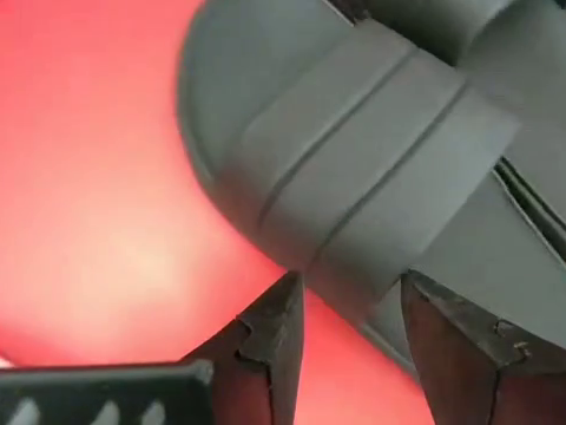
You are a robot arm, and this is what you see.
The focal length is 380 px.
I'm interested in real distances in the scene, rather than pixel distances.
The spot at 150,135 lies at a distance from the spot at 433,40 of about 11.4 centimetres.
The camera is separated from the spot at 401,263 by 11.0 centimetres.
The spot at 343,92 and the spot at 445,309 are 7.9 centimetres apart.
For the spot at 204,17 versus the spot at 445,309, closer to the camera is the spot at 445,309.
From where the picture was taken, the spot at 150,135 is about 15.6 centimetres away.
Measured from the camera, the spot at 433,40 is 13.7 centimetres away.
Relative to the camera, the spot at 343,92 sits at a depth of 12.5 centimetres.
Taking depth into account, the spot at 401,263 and the spot at 204,17 are 13.0 centimetres apart.
